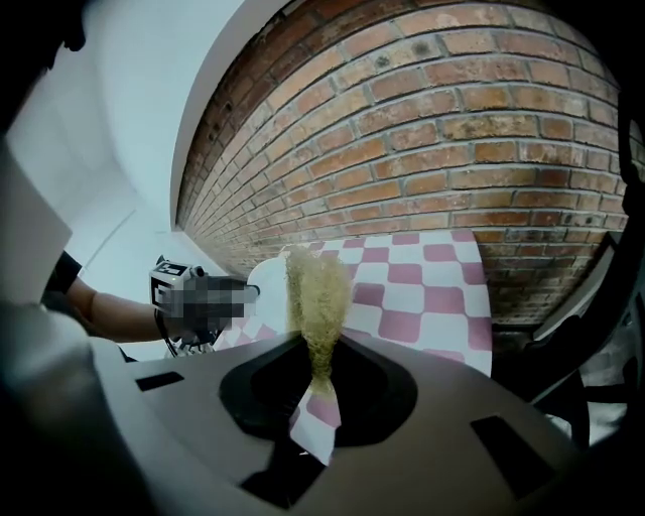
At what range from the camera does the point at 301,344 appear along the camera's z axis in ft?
0.29

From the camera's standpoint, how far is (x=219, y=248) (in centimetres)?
156.0

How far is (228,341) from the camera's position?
0.49 m

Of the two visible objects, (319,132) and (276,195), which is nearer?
(319,132)

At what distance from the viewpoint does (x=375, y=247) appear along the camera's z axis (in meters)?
0.47

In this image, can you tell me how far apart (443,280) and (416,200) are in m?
0.22

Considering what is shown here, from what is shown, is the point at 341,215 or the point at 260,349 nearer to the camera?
the point at 260,349

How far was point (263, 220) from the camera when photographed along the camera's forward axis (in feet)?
2.46

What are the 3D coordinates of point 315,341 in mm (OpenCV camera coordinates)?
(-2, 54, 89)

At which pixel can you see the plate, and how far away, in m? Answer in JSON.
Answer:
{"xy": [264, 282], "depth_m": 0.258}

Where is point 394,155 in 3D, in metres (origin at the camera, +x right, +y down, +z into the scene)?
(0.181, -0.241, 0.305)

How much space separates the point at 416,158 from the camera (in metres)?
0.28

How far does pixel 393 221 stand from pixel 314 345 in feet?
1.48

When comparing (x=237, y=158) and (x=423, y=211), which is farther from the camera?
(x=237, y=158)

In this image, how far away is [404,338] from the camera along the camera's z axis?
0.26m

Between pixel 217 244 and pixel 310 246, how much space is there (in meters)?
1.36

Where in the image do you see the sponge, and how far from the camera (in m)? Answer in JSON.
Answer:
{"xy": [317, 301], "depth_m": 0.080}

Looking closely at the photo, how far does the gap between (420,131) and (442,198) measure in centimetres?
17.4

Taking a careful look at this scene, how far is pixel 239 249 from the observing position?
4.081ft
